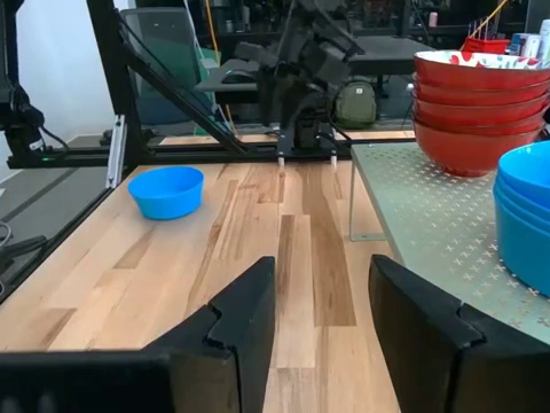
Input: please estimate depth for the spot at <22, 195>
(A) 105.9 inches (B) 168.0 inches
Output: A
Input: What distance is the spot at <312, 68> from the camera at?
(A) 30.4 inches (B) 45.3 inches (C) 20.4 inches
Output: C
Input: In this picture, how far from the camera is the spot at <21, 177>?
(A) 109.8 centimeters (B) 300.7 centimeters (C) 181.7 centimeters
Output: B
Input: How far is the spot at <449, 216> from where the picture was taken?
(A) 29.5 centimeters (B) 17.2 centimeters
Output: A
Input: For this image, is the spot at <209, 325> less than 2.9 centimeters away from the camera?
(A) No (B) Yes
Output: A
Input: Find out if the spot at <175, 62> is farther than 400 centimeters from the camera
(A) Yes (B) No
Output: B
